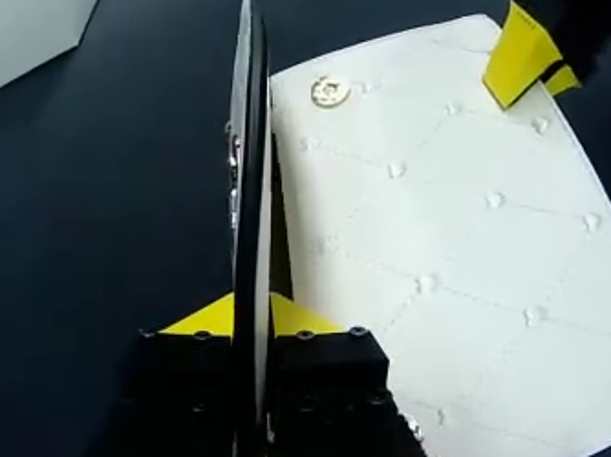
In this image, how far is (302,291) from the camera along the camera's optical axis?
15.2cm

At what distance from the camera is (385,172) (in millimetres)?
161

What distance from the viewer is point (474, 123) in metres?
0.16

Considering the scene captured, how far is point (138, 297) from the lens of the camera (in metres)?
0.22

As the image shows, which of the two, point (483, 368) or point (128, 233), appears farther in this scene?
point (128, 233)

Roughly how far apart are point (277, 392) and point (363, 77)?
0.509 ft

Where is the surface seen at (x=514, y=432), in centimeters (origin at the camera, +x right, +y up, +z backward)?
(7.5, -7.4, -10.8)

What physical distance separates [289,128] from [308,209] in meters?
0.04

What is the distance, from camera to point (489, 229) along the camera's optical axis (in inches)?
5.48

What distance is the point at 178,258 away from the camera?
0.23m

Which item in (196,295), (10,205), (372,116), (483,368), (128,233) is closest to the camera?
(483,368)

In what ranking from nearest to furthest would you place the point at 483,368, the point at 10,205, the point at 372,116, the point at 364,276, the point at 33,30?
the point at 483,368
the point at 364,276
the point at 372,116
the point at 10,205
the point at 33,30

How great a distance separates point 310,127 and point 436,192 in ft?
0.23

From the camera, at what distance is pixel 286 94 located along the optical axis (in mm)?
193

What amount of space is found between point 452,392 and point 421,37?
0.17 metres

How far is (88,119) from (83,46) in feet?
0.49

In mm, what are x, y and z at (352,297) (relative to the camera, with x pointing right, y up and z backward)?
(18, -26, -146)

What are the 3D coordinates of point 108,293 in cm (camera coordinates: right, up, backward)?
(-12.3, -4.6, -22.4)

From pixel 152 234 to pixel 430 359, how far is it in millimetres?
183

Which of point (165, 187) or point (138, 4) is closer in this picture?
point (165, 187)

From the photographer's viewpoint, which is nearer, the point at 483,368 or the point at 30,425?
the point at 483,368

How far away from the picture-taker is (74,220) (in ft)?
0.84

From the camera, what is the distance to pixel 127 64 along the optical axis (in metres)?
0.33
